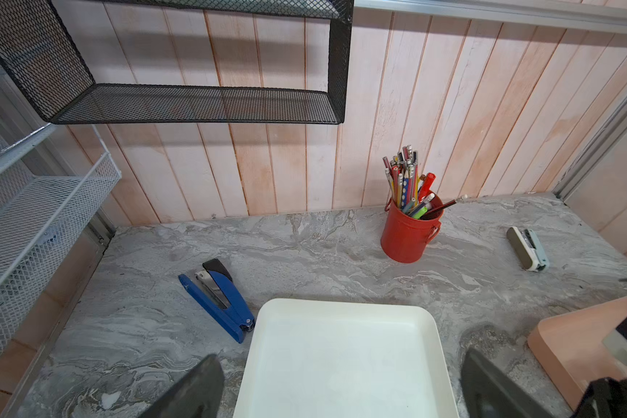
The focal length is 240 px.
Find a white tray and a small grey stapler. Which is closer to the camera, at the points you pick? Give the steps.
White tray: at (346, 369), depth ≈ 34.7 cm
Small grey stapler: at (523, 239), depth ≈ 51.6 cm
Depths: 34.7 < 51.6
Closer to the camera: white tray
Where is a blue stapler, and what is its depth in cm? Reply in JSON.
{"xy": [218, 296], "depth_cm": 38.7}
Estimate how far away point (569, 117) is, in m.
0.573
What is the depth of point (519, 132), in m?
0.573
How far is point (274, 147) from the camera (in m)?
0.481
